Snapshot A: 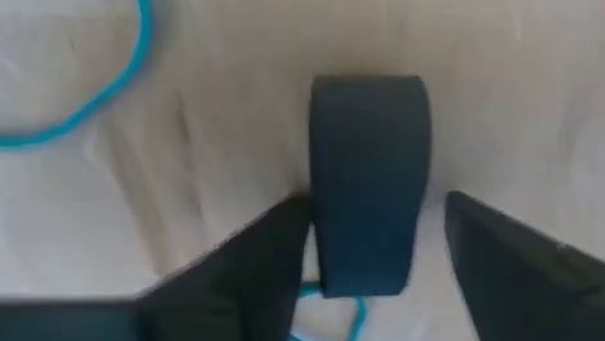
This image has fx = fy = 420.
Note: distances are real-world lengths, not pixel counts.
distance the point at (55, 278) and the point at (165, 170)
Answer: roughly 4 centimetres
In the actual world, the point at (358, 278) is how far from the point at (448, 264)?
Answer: roughly 3 centimetres
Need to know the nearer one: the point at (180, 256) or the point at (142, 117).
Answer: the point at (142, 117)
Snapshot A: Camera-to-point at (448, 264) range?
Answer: roughly 10 centimetres
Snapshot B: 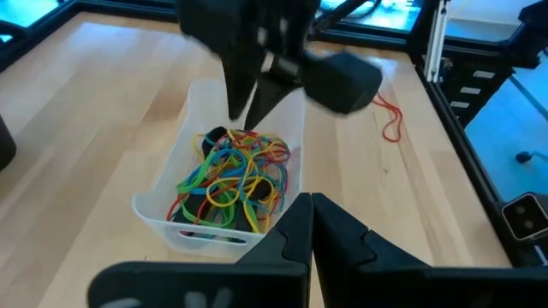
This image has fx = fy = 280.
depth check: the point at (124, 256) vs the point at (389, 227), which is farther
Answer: the point at (389, 227)
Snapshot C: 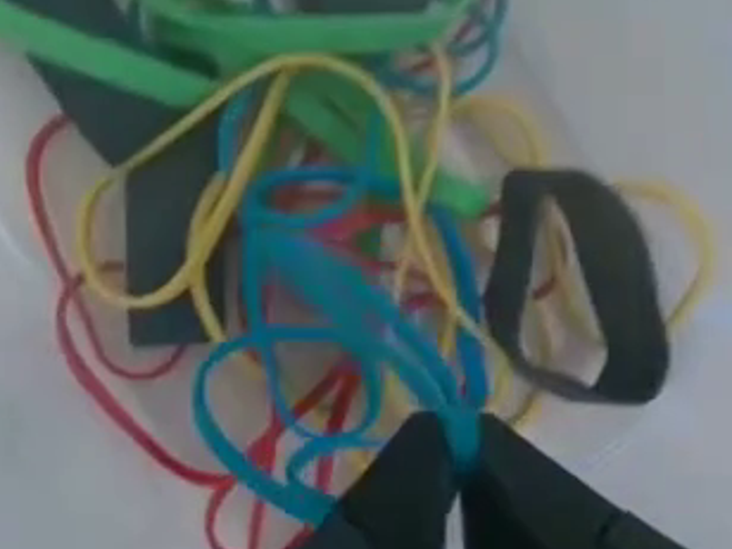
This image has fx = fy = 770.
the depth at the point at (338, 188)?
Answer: roughly 15 centimetres
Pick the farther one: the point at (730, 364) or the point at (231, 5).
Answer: the point at (730, 364)
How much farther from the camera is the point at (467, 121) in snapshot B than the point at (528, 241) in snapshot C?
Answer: 57 centimetres
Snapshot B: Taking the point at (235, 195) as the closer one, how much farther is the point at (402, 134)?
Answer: roughly 14 centimetres
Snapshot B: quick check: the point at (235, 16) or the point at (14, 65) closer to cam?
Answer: the point at (235, 16)
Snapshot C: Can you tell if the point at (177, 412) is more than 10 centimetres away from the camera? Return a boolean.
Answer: true
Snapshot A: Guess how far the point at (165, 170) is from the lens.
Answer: roughly 8 centimetres
